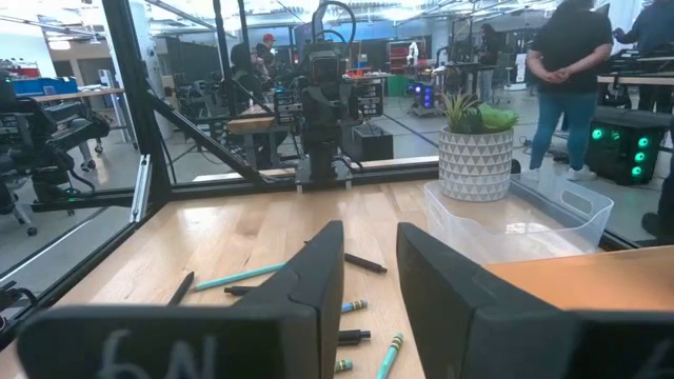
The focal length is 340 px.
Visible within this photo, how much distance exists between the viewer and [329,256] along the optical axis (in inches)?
3.18

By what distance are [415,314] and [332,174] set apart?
2.146 feet

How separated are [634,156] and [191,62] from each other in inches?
142.56

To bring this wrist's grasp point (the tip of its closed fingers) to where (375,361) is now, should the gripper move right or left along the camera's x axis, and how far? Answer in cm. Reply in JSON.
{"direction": "right", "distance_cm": 2.5}

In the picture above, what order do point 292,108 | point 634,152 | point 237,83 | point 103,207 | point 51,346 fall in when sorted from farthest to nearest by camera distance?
point 634,152
point 237,83
point 103,207
point 292,108
point 51,346

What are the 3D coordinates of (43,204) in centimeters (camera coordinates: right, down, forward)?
(-59.8, 3.6, 69.0)

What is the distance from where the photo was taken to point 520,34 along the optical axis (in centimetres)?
406.4

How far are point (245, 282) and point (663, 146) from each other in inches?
134.51

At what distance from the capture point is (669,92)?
2.602 meters

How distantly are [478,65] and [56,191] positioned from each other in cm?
453.7

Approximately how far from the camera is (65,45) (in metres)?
3.632

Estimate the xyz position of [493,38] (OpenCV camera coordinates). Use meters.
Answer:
(1.937, -1.829, 4.145)

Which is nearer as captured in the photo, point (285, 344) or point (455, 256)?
point (285, 344)

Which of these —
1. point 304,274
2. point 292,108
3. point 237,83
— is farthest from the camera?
point 237,83

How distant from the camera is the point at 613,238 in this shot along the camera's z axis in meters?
0.443

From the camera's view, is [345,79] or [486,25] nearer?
[345,79]

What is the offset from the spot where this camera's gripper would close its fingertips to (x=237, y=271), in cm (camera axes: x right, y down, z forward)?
(-14.3, 9.5, 35.1)

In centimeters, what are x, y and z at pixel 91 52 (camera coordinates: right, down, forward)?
(-271.7, -150.3, 374.0)

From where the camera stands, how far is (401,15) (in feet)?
14.204

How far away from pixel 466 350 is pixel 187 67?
11.030ft

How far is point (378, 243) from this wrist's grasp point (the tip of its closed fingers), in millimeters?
398

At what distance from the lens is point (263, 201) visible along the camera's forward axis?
2.322 ft

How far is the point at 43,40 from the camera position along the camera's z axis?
11.593 ft

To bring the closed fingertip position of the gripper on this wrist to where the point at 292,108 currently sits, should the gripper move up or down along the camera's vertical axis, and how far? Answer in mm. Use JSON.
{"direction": "up", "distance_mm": 154}

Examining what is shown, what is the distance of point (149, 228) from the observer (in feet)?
2.044

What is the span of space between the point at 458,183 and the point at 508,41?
4.330 m

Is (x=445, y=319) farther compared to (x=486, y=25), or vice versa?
(x=486, y=25)
